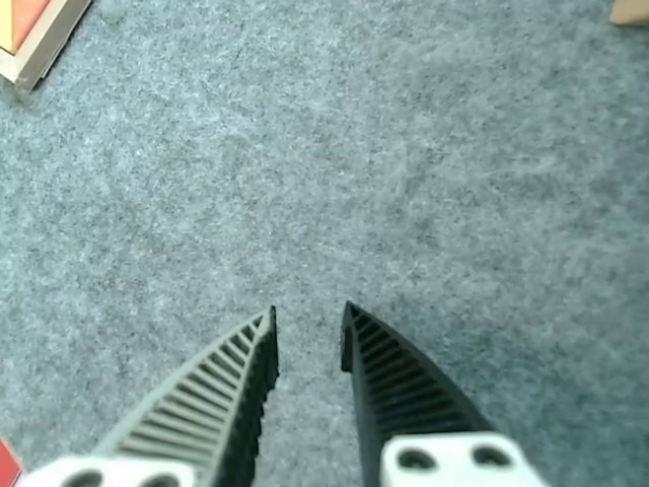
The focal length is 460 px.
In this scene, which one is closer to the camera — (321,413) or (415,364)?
(415,364)

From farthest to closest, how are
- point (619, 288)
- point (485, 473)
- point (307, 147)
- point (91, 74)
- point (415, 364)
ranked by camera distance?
point (91, 74) > point (307, 147) > point (619, 288) > point (415, 364) > point (485, 473)

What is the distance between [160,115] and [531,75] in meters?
0.140

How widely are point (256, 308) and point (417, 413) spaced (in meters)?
0.087

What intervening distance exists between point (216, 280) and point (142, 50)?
10.7 centimetres

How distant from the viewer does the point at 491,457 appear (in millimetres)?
75

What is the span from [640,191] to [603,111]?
27mm

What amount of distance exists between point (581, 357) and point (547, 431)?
0.91 inches

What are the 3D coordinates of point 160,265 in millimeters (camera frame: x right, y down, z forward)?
(-63, 8, 177)

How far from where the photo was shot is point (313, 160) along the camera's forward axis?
166 millimetres

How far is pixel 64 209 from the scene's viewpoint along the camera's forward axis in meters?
0.194

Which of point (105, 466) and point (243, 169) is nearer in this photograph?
point (105, 466)

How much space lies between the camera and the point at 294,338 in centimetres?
15.6

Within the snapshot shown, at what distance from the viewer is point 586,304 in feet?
0.434

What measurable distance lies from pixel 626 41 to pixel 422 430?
13.7cm

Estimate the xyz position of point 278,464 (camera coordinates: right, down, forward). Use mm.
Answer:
(-15, 71, 150)

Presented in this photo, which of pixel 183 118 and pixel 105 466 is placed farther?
pixel 183 118

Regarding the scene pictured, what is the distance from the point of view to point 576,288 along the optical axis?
0.438 ft

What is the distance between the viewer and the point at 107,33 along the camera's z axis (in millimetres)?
204

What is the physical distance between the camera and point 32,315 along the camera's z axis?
0.190 metres

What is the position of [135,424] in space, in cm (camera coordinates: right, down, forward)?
(-3.5, 3.3, 8.4)

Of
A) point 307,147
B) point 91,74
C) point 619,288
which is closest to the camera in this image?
point 619,288

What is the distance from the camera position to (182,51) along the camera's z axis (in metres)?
0.191
